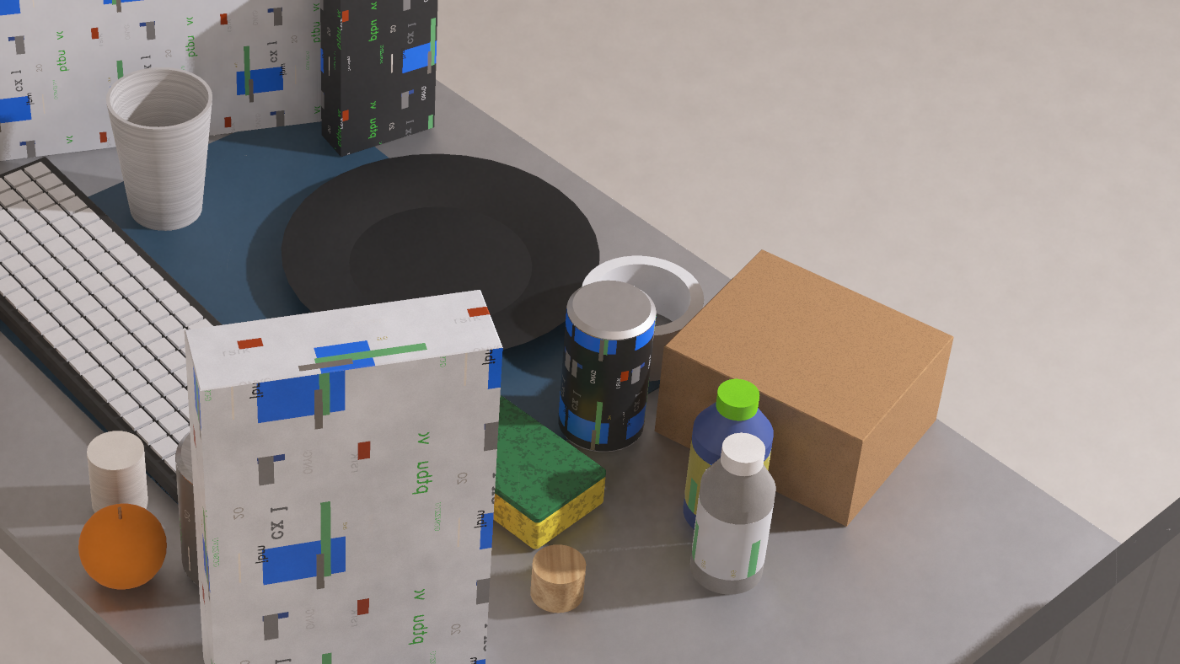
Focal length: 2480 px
What's the camera's distance to the can at pixel x=606, y=366? I need it in feet. Answer in JSON.
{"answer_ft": 6.0}
What's the distance to the bottle at pixel x=733, y=517 from the camera position? I need it in feet. Answer in JSON.
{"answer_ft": 5.7}
Estimate depth: the box at pixel x=811, y=379. I need it in feet. Answer in JSON.
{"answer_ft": 6.0}
Checking: how far is the cylinder at pixel x=558, y=578 from my camera right now? I need it in feet. Answer in JSON.
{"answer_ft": 5.7}
Is the point at x=929, y=112 set back farther from the camera than the point at x=159, y=159? Answer in JSON.
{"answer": true}
